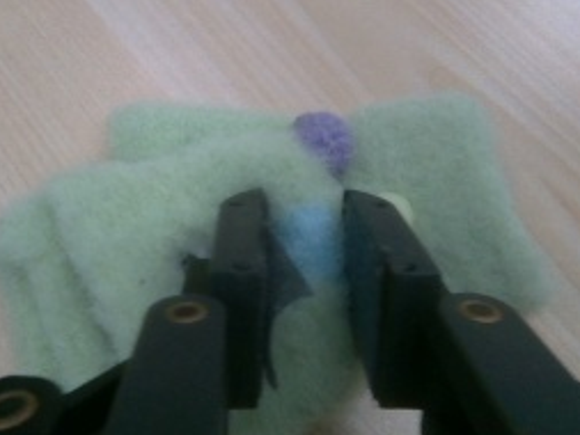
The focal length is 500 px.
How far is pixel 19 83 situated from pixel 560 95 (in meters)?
0.151

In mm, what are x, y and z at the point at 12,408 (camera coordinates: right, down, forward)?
(-31, 21, 54)

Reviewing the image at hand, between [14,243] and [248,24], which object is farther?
[248,24]

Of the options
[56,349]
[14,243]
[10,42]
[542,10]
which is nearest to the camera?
[56,349]

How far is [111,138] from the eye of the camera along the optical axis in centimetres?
12.3

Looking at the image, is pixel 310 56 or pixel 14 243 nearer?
pixel 14 243

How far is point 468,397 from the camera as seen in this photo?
0.058 m

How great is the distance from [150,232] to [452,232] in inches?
2.25

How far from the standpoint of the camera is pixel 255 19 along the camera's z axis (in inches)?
5.62

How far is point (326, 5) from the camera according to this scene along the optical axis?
5.81 inches

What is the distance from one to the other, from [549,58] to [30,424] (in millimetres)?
159

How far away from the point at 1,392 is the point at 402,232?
0.060 metres

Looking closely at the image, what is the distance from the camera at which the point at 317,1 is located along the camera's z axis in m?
0.148

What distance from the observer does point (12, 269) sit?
0.359ft

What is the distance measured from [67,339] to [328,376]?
0.047 m

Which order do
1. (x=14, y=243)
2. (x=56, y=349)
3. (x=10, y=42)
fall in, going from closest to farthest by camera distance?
(x=56, y=349) < (x=14, y=243) < (x=10, y=42)

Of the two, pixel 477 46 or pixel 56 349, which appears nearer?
pixel 56 349

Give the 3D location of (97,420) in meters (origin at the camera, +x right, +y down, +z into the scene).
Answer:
(-0.023, 0.025, 0.060)

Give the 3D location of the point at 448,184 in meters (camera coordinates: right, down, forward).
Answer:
(0.031, -0.007, 0.100)

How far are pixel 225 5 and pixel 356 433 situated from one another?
11.8 cm

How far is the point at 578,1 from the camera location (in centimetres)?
15.9

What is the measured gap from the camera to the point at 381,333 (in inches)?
2.88

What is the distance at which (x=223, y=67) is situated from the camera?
13.6 cm
